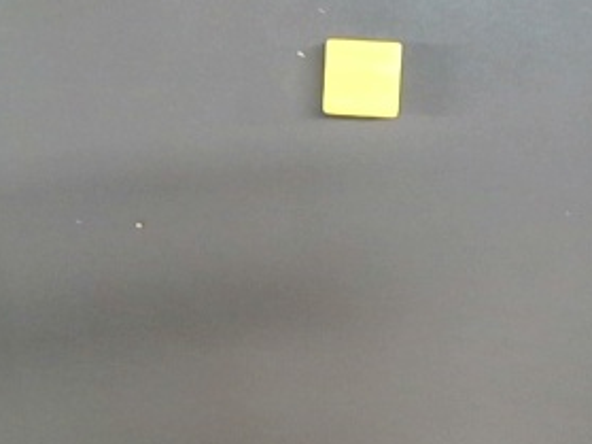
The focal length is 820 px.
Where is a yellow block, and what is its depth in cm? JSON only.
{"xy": [361, 79], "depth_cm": 53.8}
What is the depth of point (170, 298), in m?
0.61
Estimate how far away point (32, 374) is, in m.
0.62
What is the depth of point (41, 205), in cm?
60.2
